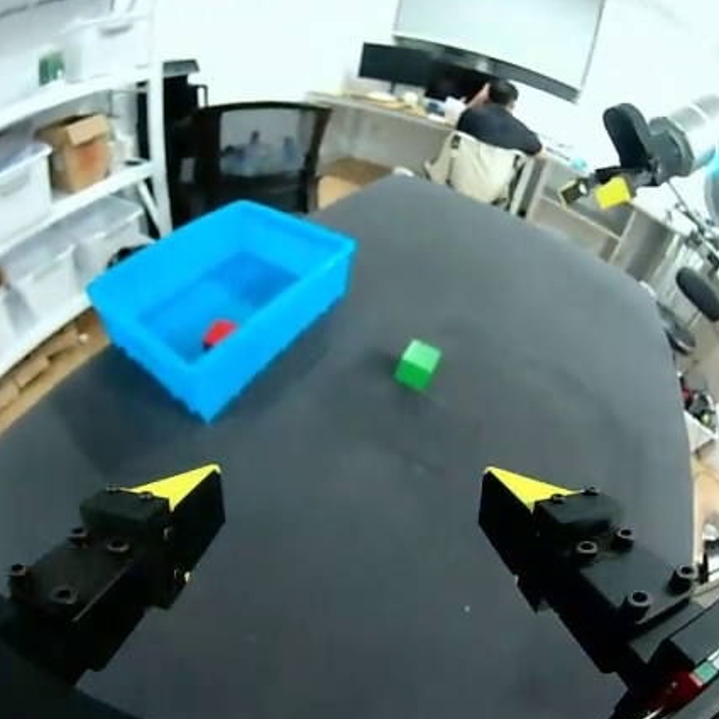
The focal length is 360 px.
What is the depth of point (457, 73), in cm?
213.4
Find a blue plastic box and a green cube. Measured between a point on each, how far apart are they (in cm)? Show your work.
Blue plastic box: pixel (256, 266), depth ≈ 42.4 cm
Green cube: pixel (417, 366), depth ≈ 31.2 cm
Difference in the image plane ≈ 21.0 cm
Depth difference = 42.4 − 31.2 = 11.2 cm
Distance = √(difference in the image plane² + depth difference²) = √(21.0² + 11.2²) = 23.8 cm
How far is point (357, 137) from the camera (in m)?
3.06
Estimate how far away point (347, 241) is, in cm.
36.2
